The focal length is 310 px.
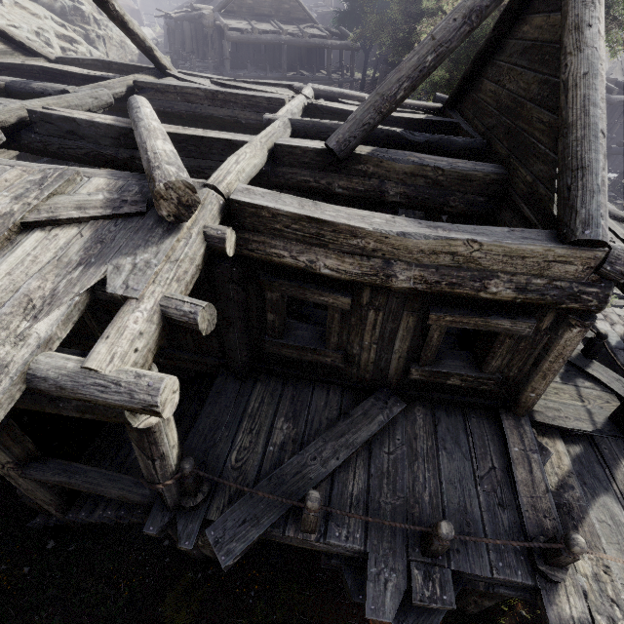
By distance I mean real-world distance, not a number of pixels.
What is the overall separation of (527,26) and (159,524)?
986 centimetres

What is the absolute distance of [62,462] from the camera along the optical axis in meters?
4.34

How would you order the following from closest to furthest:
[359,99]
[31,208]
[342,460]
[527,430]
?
[31,208], [342,460], [527,430], [359,99]

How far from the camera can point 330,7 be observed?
4266 centimetres

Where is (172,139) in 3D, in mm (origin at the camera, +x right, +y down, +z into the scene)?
(-2547, -3133, 5680)

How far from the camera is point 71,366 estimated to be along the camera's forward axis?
239 centimetres

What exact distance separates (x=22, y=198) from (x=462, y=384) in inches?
243

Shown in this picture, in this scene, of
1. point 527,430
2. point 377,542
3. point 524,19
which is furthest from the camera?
point 524,19

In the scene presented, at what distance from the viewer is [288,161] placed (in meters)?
5.72

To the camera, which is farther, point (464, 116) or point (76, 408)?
point (464, 116)

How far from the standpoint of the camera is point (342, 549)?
397 centimetres

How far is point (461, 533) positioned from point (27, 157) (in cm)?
1601

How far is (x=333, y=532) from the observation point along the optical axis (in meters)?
3.99

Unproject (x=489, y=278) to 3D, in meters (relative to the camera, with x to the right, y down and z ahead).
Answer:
(2.15, -0.41, 3.77)

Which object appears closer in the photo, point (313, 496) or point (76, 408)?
point (76, 408)

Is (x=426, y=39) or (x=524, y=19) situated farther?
(x=524, y=19)

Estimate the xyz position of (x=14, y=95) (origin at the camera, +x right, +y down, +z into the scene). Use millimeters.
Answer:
(-7089, -5163, 7426)

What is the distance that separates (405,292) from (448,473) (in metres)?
2.80

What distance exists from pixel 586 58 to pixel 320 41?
2853 cm

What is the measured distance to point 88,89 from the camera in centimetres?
741

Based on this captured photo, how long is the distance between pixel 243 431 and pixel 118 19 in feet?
34.2

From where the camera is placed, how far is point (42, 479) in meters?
4.22

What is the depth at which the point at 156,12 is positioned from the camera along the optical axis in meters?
54.1
